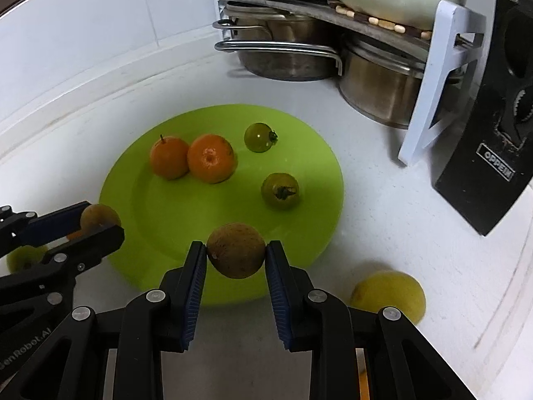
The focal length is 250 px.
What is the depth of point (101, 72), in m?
0.387
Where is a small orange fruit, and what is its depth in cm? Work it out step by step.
Pixel: (212, 161)
Edges: (205, 134), (217, 182)
Size in the image = √((217 - 205)² + (182 - 134)²) = 49 px
Real size ≈ 4.3 cm
Distance = focal length · real size / size in the image = 250 · 4.3 / 49 = 21.9 cm
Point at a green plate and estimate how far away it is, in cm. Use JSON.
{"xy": [164, 215], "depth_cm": 21.6}
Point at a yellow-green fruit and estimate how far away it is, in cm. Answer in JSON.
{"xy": [386, 287], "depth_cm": 11.5}
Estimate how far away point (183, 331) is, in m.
0.065
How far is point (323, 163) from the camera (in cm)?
21.5
